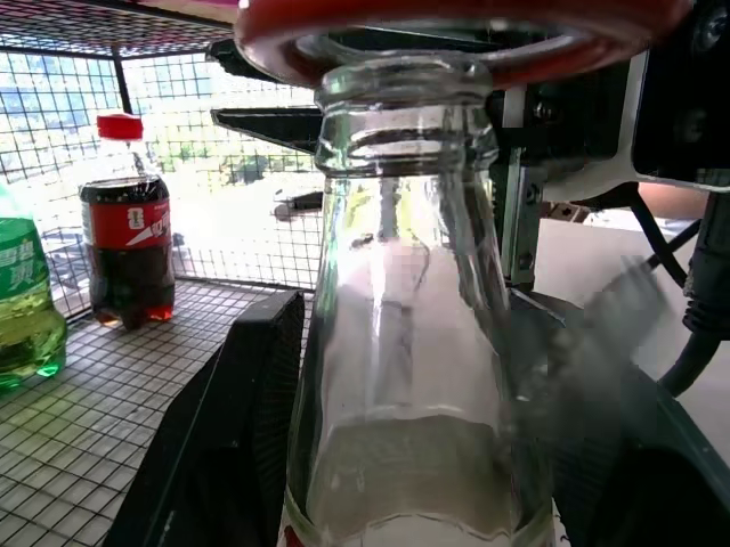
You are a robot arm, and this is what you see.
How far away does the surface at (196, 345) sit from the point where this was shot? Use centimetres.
33.5 cm or so.
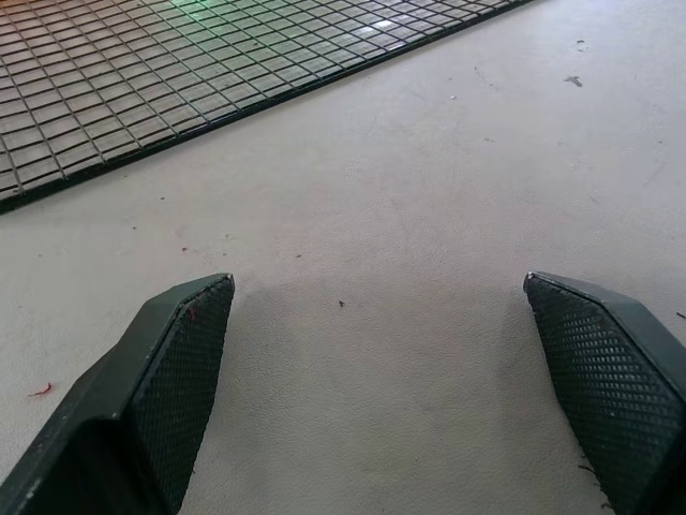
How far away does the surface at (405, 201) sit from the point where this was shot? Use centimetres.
13.6 cm or so.
